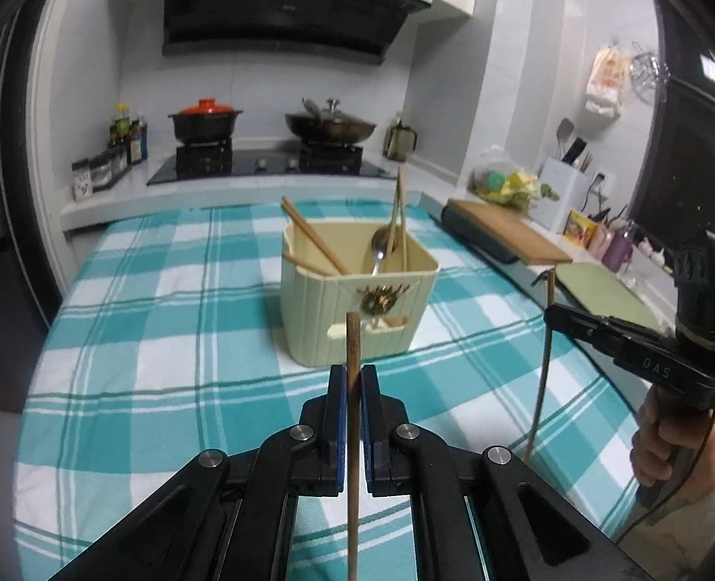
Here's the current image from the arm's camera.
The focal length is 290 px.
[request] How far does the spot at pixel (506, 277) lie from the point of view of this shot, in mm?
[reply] 603 mm, roughly.
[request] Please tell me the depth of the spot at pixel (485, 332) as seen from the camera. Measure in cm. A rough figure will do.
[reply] Approximately 43 cm.
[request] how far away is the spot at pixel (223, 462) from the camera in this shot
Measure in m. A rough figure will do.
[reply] 0.06 m, roughly.
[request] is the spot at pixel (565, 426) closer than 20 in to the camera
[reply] yes
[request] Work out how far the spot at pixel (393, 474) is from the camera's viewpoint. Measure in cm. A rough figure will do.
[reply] Depth: 6 cm.
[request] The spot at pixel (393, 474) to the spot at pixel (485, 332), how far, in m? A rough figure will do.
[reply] I get 0.41 m.
